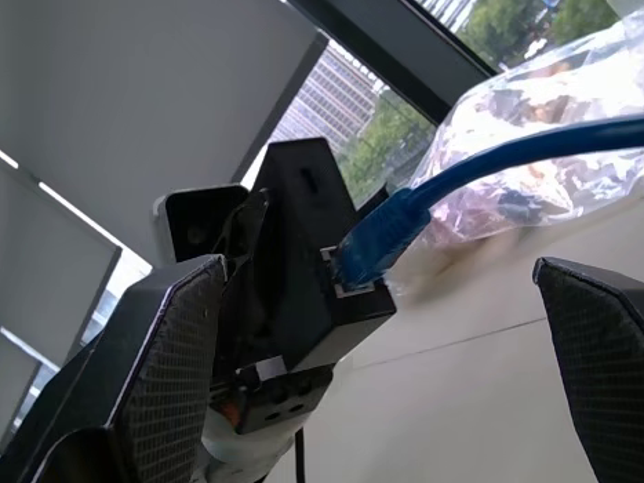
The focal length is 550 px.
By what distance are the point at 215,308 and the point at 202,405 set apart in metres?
0.018

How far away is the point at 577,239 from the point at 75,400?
0.394 meters

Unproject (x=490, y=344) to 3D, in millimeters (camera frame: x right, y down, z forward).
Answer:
(126, 77, 405)

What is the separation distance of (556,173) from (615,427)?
40.4cm

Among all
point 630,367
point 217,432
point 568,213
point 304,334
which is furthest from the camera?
point 568,213

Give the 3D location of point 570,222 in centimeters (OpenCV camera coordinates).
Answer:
(19.0, -1.4, 41.1)

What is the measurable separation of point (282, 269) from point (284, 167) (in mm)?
29

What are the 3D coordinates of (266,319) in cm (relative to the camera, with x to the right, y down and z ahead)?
(-1.7, 2.4, 16.8)

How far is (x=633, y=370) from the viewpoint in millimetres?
70

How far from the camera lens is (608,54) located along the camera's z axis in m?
0.430

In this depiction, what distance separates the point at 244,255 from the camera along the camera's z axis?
0.552 ft

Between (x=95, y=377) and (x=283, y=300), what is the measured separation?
9.4 centimetres

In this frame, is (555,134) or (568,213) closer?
(555,134)

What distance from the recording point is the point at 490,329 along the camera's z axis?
1.375ft

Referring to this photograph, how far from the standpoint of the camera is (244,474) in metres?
0.237

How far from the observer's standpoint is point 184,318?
0.258 feet

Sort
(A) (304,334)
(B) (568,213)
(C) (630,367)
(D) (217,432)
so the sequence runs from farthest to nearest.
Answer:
(B) (568,213) → (D) (217,432) → (A) (304,334) → (C) (630,367)

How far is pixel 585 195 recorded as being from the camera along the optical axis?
1.329 feet

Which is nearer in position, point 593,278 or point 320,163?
point 593,278

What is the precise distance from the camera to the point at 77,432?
5.7 cm

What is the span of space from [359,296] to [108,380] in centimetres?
8.3

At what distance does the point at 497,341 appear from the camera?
0.400 metres

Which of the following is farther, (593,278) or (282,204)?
(282,204)
